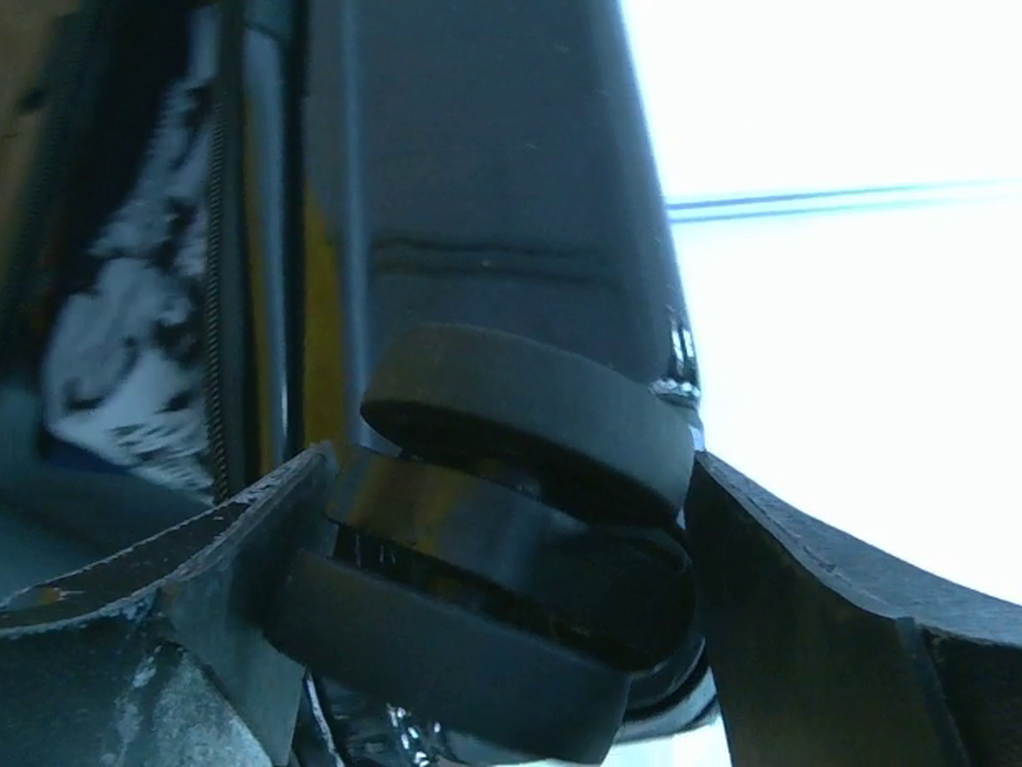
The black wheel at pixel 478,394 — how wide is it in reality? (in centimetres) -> Width-wise, the black wheel at pixel 478,394 comes in at 1.9 cm.
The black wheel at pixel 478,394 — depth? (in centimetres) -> The black wheel at pixel 478,394 is at a depth of 10.8 cm.
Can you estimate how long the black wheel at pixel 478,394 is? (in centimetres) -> The estimated length of the black wheel at pixel 478,394 is 5.4 cm.
